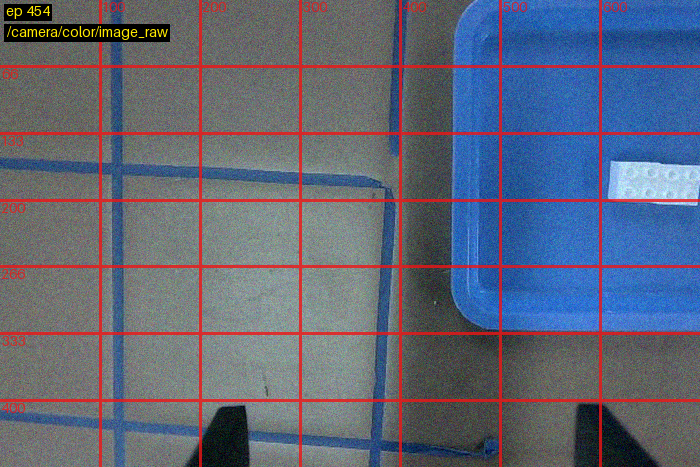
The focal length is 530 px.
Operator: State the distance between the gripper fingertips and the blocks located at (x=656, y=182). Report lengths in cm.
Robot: 35.2
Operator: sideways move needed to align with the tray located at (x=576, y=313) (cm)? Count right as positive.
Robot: 15.5
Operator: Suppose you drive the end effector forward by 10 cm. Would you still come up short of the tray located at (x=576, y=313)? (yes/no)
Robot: Yes.
